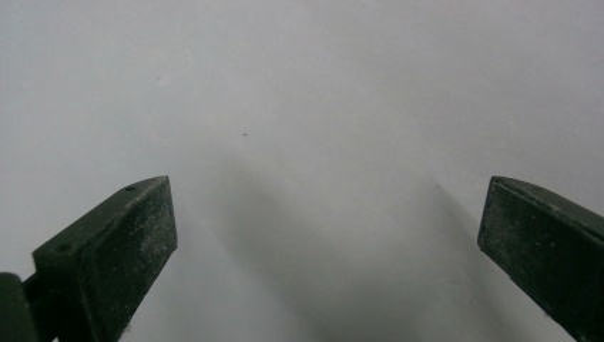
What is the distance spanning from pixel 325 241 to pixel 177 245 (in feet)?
0.17

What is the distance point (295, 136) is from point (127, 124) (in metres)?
0.07

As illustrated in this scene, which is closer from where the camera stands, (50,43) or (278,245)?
(278,245)

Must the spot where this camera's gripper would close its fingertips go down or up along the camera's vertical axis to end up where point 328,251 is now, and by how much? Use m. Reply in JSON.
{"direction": "down", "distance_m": 0.021}

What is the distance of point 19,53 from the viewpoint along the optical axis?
134 mm

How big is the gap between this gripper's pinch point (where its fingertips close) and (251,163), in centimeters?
2.9

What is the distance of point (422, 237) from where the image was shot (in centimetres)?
10.3

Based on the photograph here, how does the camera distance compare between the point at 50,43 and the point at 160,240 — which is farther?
the point at 50,43

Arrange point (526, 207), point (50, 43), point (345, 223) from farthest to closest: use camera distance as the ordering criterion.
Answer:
point (50, 43), point (345, 223), point (526, 207)

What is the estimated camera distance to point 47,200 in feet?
0.39

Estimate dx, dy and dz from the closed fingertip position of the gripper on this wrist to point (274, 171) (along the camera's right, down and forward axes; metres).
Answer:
(-0.019, -0.006, 0.000)

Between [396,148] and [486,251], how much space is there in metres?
0.04

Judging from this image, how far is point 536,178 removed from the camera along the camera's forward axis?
0.10 metres

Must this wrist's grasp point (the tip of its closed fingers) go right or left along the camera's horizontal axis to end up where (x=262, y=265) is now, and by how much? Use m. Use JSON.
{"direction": "left", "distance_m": 0.022}

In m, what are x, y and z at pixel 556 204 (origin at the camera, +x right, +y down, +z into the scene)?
(0.056, 0.008, 0.068)

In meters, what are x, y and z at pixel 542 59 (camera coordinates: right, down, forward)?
(0.088, -0.041, 0.112)

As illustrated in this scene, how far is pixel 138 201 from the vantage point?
2.91 inches

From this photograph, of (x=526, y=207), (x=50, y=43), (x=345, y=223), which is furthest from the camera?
(x=50, y=43)

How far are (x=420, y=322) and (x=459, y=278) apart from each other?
0.02 m

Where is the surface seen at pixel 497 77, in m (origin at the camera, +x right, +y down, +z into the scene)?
(0.072, -0.034, 0.112)

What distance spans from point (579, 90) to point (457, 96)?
0.04m

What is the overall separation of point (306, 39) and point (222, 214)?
7.5 cm

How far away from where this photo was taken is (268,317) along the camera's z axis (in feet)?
0.34

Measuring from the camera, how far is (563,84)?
0.11 meters

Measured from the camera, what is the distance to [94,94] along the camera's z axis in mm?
126

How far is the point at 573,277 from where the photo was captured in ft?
0.20

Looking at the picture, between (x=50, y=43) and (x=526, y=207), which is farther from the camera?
(x=50, y=43)
